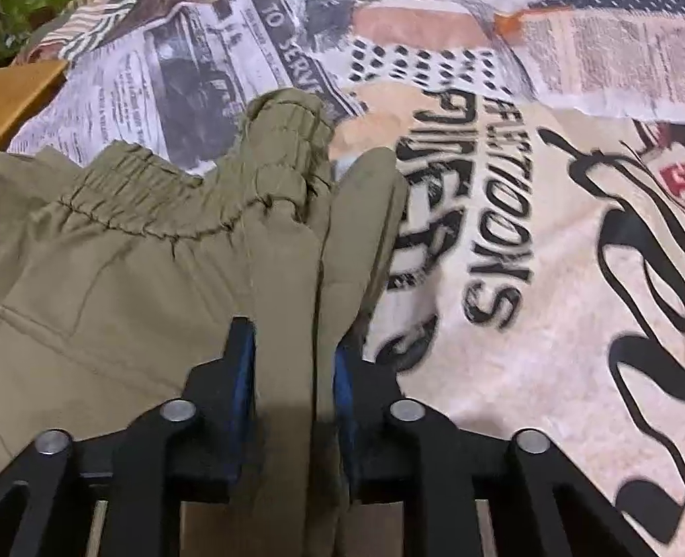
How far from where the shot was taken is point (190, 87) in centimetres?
29.8

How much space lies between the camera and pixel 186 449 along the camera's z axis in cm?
7.0

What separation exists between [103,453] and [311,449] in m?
0.052

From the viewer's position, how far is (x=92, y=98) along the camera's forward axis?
28.8cm

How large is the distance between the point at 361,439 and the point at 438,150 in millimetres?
152

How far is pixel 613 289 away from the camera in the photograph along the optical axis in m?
0.132

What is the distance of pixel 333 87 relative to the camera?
0.994 feet

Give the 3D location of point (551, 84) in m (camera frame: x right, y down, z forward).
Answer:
(0.163, -0.138, 0.260)

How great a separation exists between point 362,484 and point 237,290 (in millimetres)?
87

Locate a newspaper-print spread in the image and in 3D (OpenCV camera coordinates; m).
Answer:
(602, 191), at (0.121, -0.035, 0.160)

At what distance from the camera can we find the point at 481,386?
125mm

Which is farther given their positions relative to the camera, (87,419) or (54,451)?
(87,419)

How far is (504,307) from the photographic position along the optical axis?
13.4cm

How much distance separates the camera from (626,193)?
15.4 centimetres

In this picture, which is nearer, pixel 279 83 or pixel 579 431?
pixel 579 431

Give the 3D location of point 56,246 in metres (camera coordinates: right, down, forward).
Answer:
(-0.141, -0.013, 0.170)

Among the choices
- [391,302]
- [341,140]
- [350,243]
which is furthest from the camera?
[341,140]

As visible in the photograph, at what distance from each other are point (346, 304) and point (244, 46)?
0.964ft
